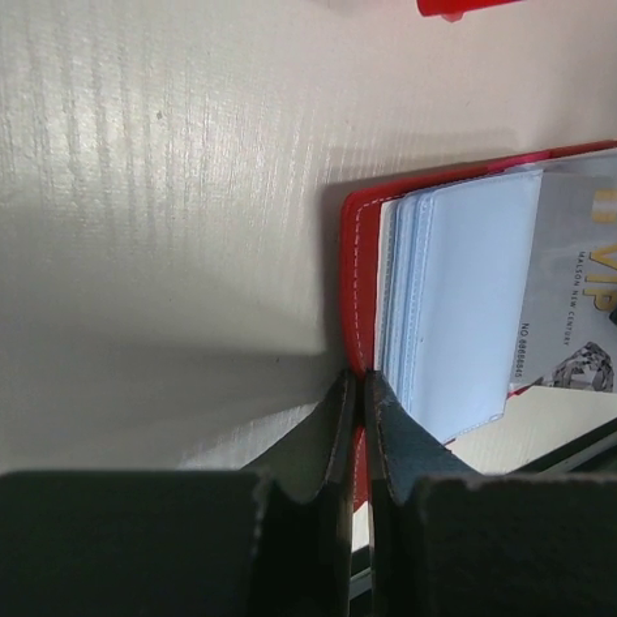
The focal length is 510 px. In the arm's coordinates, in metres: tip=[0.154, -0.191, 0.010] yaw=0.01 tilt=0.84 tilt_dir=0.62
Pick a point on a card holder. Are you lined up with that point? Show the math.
Card holder: pixel (352, 261)
Going straight down, the gripper lands at: (357, 377)
Gap right in the picture ≈ -0.005 m
Gap up in the picture ≈ 0.038 m
Picture right, in the arm's axes = (cos(yaw), sin(yaw)) = (cos(0.01), sin(0.01)) = (1.000, 0.010)
Picture up, in the arm's axes = (-sin(yaw), cos(yaw)) = (-0.010, 1.000)
Move = gap right * picture right + gap up * picture up = -0.005 * (1.000, 0.010) + 0.038 * (-0.010, 1.000) = (-0.005, 0.038) m
New position = tip + move = (0.154, -0.191) + (-0.005, 0.038) = (0.149, -0.153) m
Length of the move = sqrt((-0.005)^2 + 0.038^2) = 0.038 m
Lined up (within 0.02 m)? 0.038 >= 0.02, so no
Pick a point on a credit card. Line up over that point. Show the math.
Credit card: pixel (591, 279)
Going straight down, the gripper lands at: (357, 377)
Gap right in the picture ≈ 0.086 m
Gap up in the picture ≈ 0.015 m
Picture right, in the arm's axes = (cos(yaw), sin(yaw)) = (cos(0.01), sin(0.01)) = (1.000, 0.010)
Picture up, in the arm's axes = (-sin(yaw), cos(yaw)) = (-0.010, 1.000)
Move = gap right * picture right + gap up * picture up = 0.086 * (1.000, 0.010) + 0.015 * (-0.010, 1.000) = (0.086, 0.016) m
New position = tip + move = (0.154, -0.191) + (0.086, 0.016) = (0.240, -0.175) m
Length of the move = sqrt(0.086^2 + 0.016^2) = 0.087 m
Already lined up (within 0.02 m)? 0.087 >= 0.02, so no
